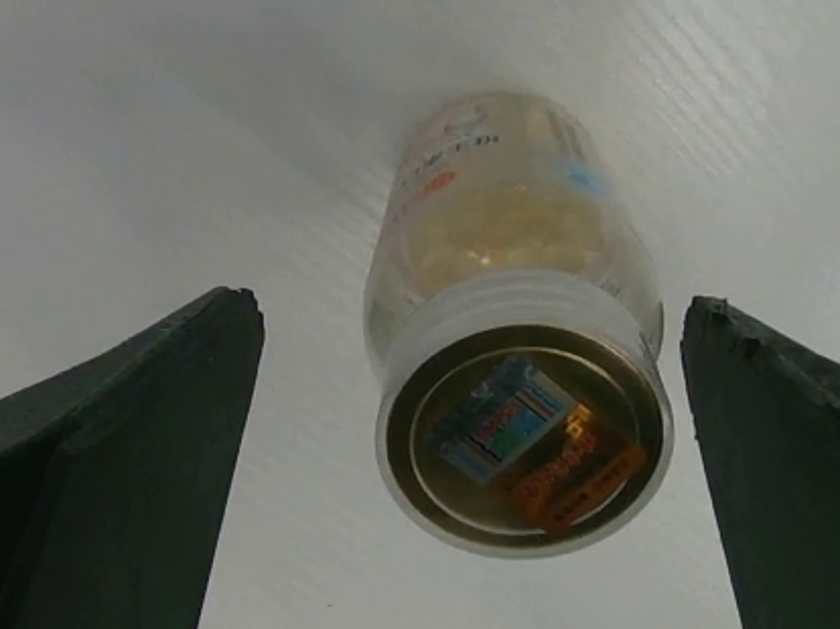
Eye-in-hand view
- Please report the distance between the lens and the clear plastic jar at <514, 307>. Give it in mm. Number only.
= 96
